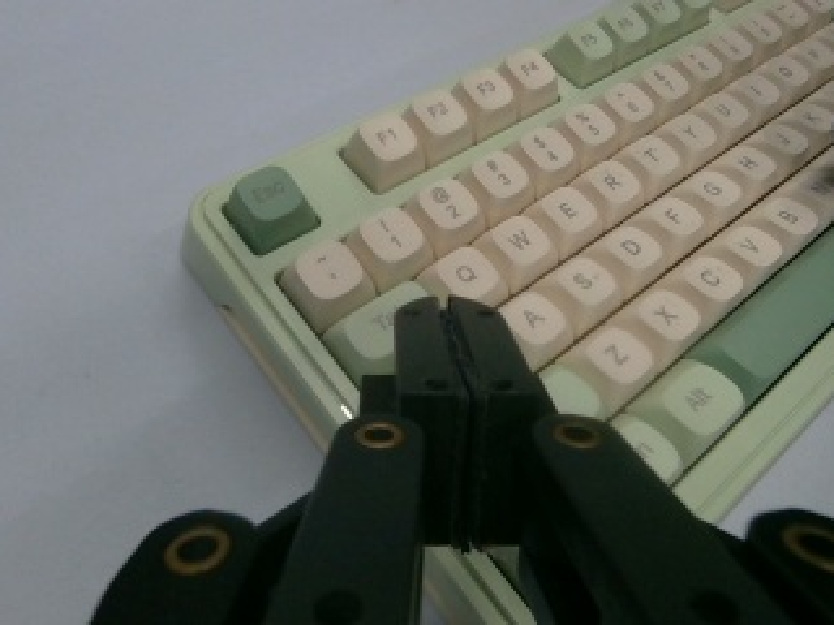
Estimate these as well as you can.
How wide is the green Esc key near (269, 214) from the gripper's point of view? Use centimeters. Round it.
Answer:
2
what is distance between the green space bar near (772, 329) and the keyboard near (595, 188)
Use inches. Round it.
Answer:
2
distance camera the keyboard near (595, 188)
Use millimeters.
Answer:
159
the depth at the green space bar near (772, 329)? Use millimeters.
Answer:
139
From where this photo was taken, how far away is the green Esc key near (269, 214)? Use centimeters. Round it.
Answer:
14
